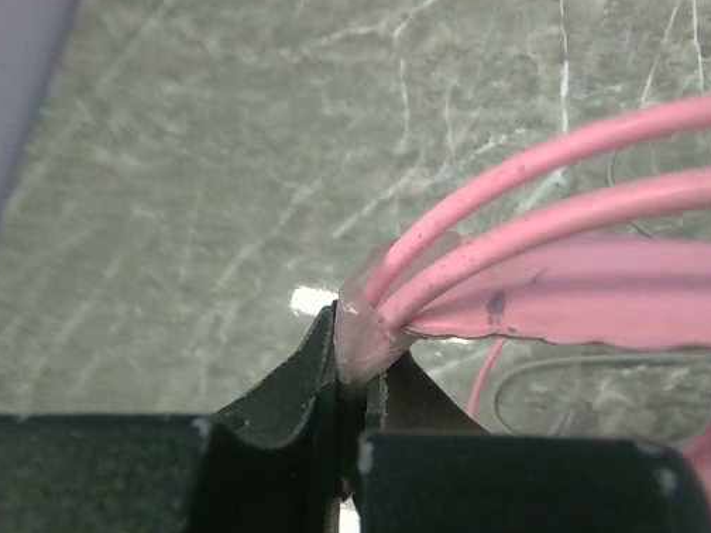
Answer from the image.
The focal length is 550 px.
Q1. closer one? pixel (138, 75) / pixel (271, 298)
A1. pixel (271, 298)

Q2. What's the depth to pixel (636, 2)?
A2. 419 mm

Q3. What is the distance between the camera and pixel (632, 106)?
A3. 402 mm

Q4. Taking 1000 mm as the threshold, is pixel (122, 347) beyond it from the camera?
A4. no

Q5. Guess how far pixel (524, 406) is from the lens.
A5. 376 mm

